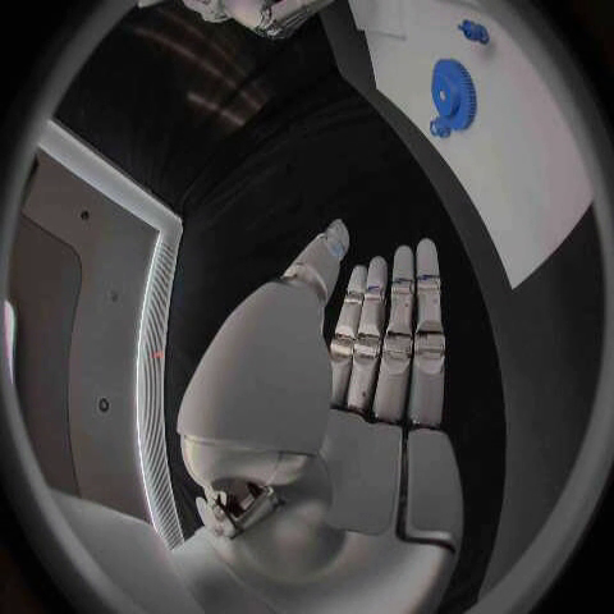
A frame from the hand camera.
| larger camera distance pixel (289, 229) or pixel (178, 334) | Pixel (178, 334) |
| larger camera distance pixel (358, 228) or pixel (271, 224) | Pixel (271, 224) |
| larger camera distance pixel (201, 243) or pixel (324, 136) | Pixel (201, 243) |
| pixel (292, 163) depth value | 92.2 centimeters |
